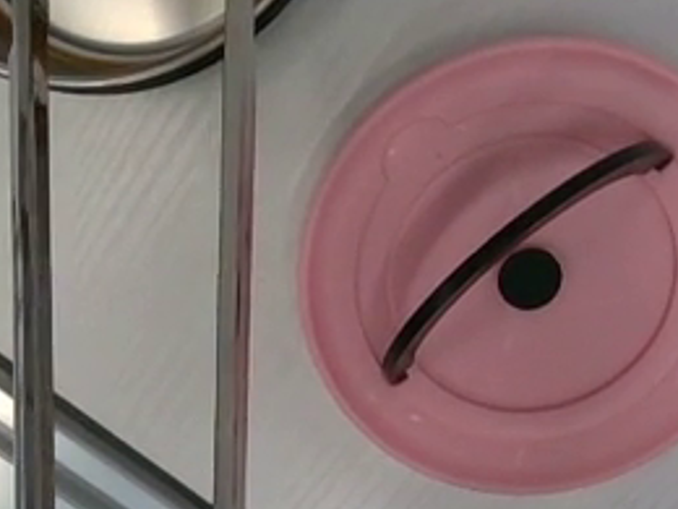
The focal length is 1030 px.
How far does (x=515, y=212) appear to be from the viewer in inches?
11.21

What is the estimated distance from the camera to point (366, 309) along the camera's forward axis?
29.1 centimetres

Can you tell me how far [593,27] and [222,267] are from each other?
116 mm

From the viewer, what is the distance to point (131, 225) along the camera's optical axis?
30.1 centimetres

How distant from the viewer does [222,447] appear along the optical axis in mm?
305

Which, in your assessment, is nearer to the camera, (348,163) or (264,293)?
(348,163)

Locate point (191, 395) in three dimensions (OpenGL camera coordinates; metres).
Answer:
(-0.045, -0.043, -0.308)

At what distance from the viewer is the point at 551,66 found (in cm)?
28.0

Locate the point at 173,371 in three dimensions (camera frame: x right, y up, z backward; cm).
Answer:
(-5.0, -3.6, -30.8)

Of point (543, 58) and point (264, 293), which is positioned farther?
point (264, 293)

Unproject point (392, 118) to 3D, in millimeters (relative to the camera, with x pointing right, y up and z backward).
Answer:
(13, 35, -282)

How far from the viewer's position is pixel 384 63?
29.5 centimetres

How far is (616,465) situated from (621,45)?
0.113 metres

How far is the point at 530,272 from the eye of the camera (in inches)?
11.27

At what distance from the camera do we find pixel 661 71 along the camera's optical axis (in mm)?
280

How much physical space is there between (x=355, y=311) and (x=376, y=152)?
0.044m

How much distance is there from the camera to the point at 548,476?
298 millimetres

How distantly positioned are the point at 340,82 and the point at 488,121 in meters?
0.042

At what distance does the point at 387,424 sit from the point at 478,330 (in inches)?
1.45

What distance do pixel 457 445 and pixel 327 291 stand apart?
0.190 ft
